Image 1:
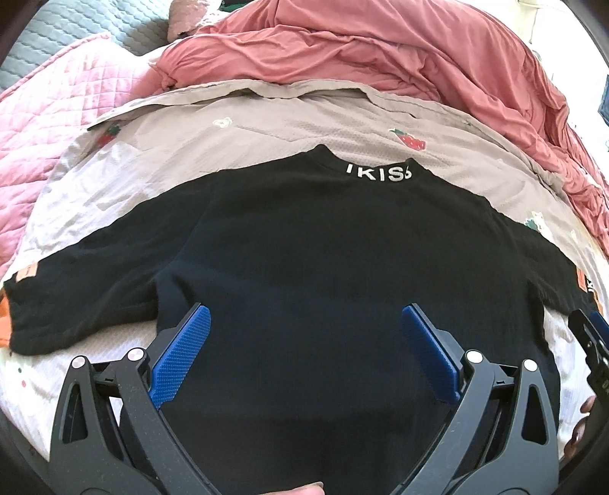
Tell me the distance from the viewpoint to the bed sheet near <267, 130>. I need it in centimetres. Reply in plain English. About 32.3cm.
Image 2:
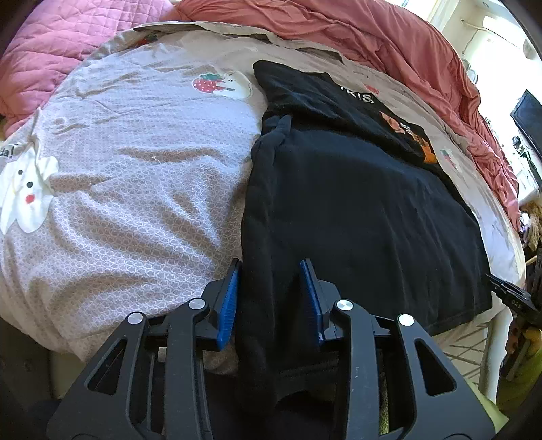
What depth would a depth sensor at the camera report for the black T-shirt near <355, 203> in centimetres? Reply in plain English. Close to 16.4cm.
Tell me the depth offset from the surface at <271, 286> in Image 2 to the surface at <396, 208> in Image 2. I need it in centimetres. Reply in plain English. It's 7.4cm deeper.
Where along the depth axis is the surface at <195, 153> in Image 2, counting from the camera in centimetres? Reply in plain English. The surface at <195, 153> in Image 2 sits about 15.9cm away.
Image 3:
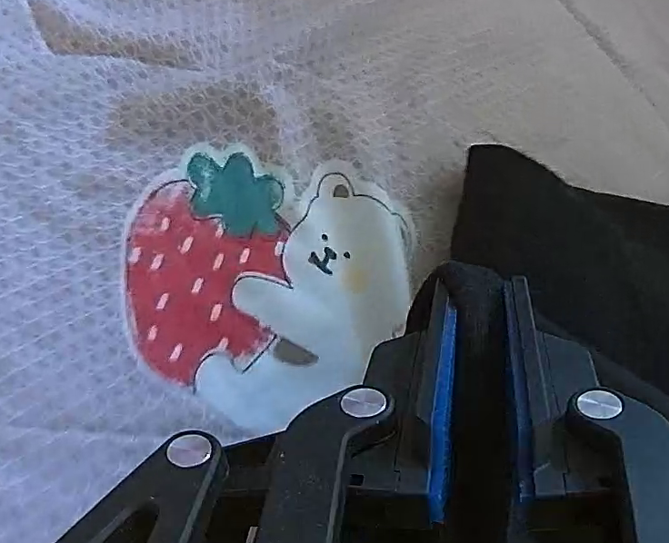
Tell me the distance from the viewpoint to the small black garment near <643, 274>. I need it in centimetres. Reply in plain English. I'd estimate 16.6cm.
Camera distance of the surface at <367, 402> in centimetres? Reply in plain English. 8.3cm or so.
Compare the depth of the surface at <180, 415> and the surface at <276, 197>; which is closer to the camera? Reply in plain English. The surface at <180, 415> is closer to the camera.
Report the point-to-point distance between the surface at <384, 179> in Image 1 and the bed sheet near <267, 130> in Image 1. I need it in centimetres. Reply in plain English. Roughly 18.8cm in a straight line.
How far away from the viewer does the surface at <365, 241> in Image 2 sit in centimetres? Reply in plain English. It's roughly 14.7cm from the lens.
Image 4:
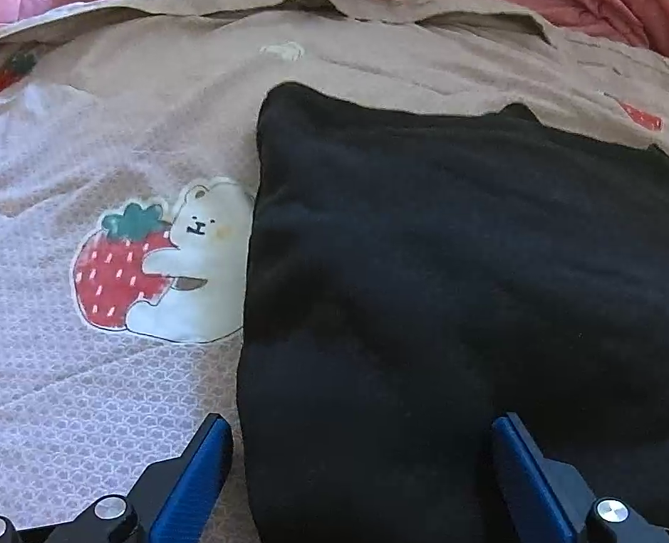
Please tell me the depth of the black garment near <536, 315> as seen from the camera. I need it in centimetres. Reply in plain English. I'd estimate 12.1cm.
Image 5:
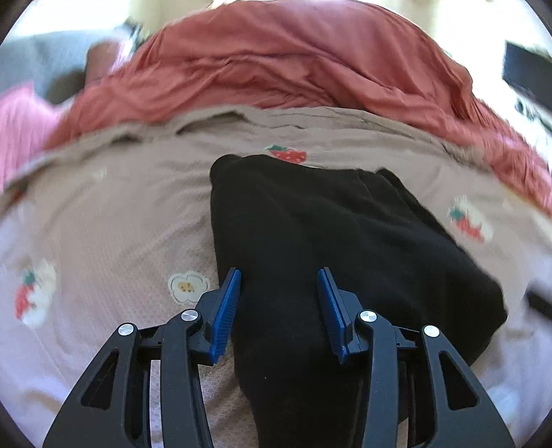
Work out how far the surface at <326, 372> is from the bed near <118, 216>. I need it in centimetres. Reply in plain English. Looks like 25.6cm.
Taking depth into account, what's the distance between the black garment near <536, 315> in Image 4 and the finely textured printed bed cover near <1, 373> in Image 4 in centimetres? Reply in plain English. roughly 18.9cm
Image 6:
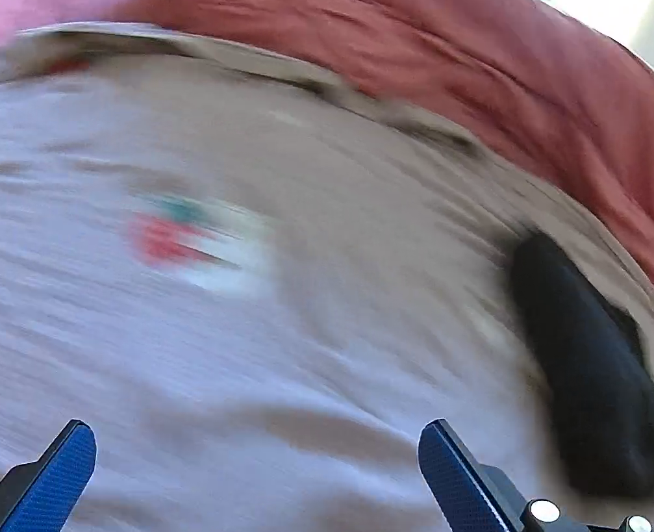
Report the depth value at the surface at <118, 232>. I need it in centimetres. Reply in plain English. The surface at <118, 232> sits about 22.0cm away.
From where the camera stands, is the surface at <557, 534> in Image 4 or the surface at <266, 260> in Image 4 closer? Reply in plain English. I'd say the surface at <557, 534> in Image 4.
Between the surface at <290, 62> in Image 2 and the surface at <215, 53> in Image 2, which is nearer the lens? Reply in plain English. It's the surface at <215, 53> in Image 2.
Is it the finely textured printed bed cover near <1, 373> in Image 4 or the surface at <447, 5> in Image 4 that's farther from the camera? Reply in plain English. The farther one is the surface at <447, 5> in Image 4.
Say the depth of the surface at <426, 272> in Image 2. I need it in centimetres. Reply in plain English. Its depth is about 14.8cm.
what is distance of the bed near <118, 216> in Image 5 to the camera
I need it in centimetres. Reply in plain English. The camera is 21.1cm from the bed near <118, 216> in Image 5.
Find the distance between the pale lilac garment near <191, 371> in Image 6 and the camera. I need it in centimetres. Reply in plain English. Roughly 17.2cm.
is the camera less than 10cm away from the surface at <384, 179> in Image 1 No.
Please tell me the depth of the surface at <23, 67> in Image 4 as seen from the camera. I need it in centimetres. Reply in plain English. The camera is 29.8cm from the surface at <23, 67> in Image 4.
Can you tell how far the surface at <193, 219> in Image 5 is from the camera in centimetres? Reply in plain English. It's roughly 21.4cm from the lens.
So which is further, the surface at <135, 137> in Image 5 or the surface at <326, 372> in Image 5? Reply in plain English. Looks like the surface at <135, 137> in Image 5.
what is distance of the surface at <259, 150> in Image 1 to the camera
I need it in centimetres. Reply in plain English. 29.4cm, roughly.
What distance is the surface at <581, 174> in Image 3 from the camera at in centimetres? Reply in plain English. Around 21.1cm.
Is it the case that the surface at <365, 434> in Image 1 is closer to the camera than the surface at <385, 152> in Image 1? Yes.
